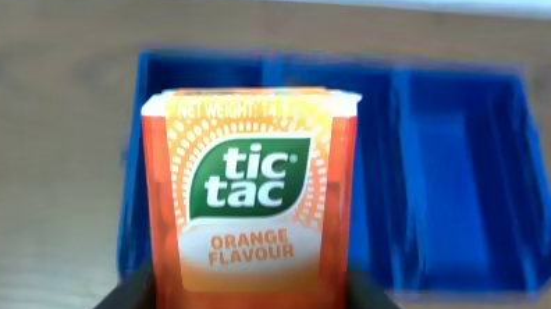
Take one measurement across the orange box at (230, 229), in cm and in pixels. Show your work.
Actual span ~ 3.5 cm
Endpoints: (152, 229), (348, 229)
Apparent span = 348 - 152 = 196 px
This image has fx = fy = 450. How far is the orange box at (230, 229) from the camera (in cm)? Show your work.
Depth = focal length * actual span / apparent span = 450 * 3.5 / 196 = 8.0 cm
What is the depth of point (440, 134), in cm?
41.2
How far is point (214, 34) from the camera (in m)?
0.441
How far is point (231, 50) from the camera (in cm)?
43.5
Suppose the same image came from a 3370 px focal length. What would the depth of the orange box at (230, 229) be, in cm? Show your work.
Depth = focal length * actual span / apparent span = 3370 * 3.5 / 196 = 60.2 cm
